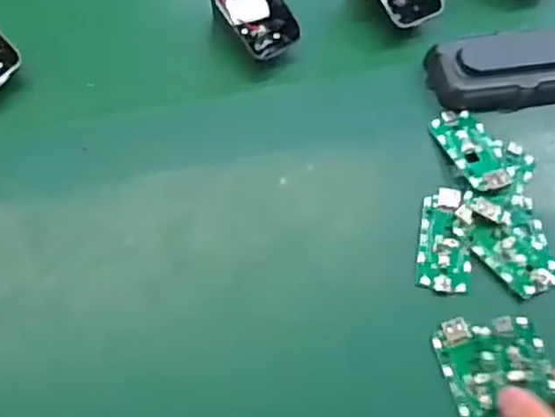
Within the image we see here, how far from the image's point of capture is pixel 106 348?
397mm

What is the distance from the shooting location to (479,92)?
457 mm

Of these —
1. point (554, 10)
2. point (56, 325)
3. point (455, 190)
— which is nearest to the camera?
point (56, 325)

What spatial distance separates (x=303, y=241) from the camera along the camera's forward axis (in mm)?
425

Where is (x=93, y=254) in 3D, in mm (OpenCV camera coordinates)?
(-111, 28, 400)

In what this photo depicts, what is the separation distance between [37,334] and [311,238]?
174 millimetres

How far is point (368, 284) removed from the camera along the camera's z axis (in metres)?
0.419

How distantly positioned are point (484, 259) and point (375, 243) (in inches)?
2.56

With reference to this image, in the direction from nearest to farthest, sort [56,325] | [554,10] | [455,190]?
[56,325] < [455,190] < [554,10]

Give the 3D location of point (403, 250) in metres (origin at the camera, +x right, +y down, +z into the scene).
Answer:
(0.076, 0.025, 0.421)

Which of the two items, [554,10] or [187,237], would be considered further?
[554,10]

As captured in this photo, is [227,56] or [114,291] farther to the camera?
[227,56]

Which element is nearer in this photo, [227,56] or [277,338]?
[277,338]

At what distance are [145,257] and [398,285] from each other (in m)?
0.154

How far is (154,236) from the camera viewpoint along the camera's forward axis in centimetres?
41.0

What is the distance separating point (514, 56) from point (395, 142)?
0.328 ft

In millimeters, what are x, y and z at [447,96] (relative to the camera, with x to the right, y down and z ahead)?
(114, -75, 459)

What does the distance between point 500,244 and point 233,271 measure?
163mm

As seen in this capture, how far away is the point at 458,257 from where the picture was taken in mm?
421

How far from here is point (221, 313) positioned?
0.417m

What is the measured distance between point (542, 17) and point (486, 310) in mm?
244

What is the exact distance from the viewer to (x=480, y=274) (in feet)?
1.375

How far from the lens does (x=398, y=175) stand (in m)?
0.435
